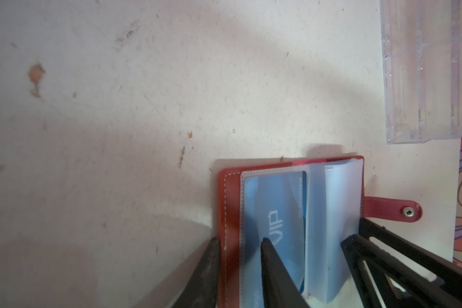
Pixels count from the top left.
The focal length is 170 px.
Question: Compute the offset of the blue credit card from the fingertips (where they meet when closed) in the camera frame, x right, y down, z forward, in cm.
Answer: (2.3, -2.5, 1.4)

